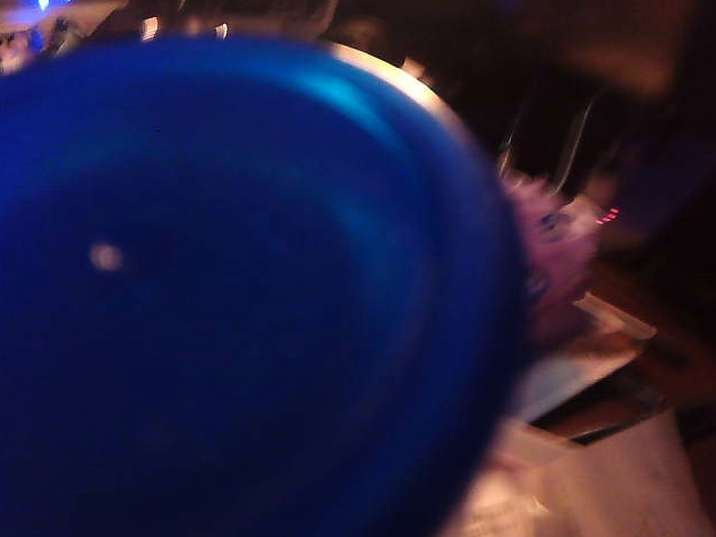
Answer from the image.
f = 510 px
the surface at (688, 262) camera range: 43 cm
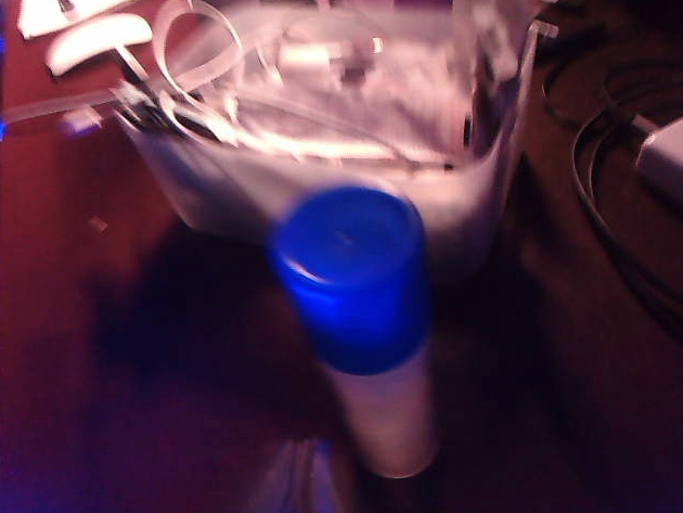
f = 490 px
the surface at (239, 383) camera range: 27 cm
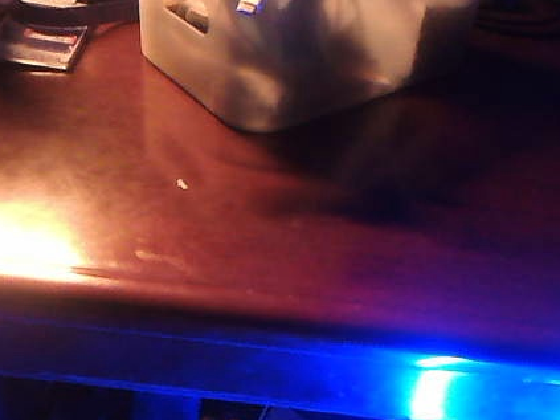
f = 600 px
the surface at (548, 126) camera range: 41 cm
